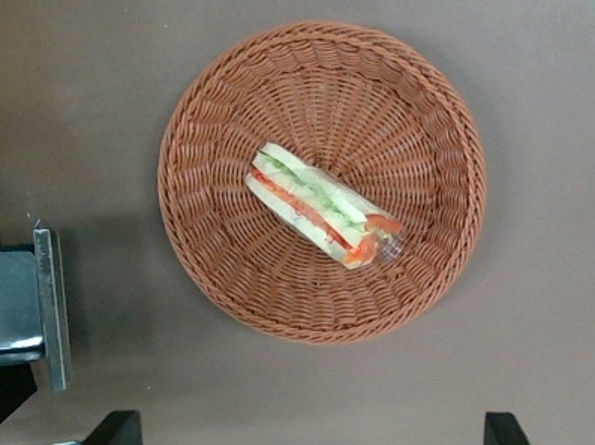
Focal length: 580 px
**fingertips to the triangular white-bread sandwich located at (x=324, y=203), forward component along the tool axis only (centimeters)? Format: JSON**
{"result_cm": 32.2}

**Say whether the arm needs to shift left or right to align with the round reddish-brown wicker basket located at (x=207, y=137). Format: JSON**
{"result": "left"}

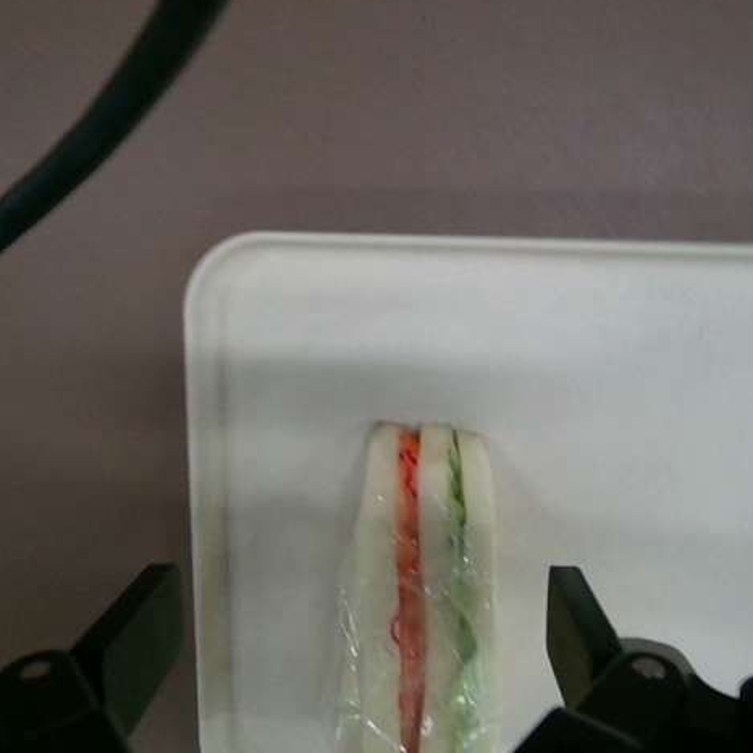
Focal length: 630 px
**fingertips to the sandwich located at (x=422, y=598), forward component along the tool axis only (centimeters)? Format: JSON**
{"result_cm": 5.4}

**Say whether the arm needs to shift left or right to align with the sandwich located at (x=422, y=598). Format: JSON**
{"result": "right"}

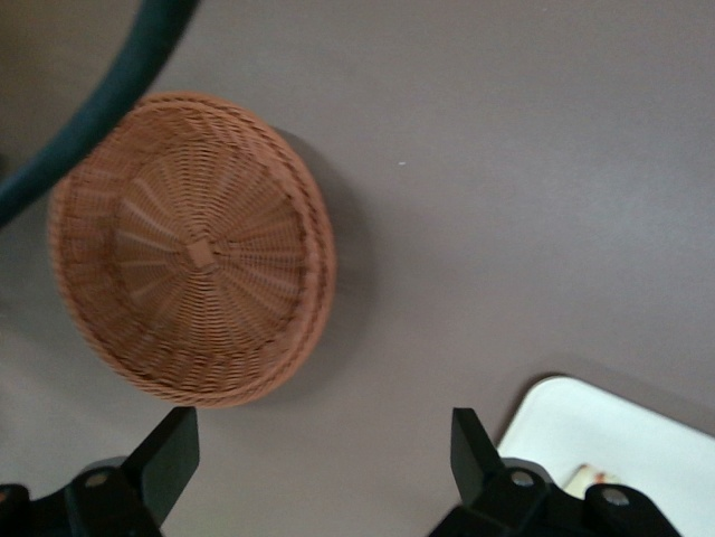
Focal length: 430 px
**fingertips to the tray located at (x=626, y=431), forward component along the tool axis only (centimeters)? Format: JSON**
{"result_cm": 21.0}

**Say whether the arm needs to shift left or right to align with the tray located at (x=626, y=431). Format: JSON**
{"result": "right"}

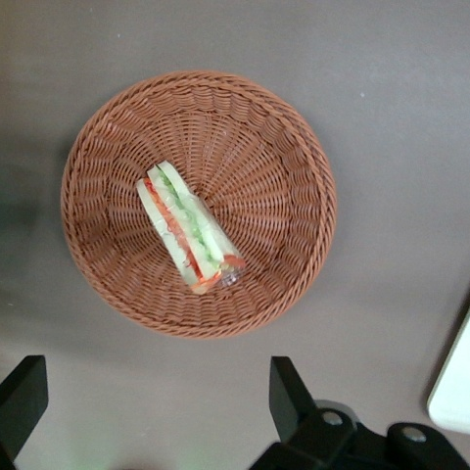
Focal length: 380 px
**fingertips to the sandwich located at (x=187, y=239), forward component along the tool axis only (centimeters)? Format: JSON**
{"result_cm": 20.1}

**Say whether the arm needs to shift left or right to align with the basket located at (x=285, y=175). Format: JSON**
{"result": "right"}

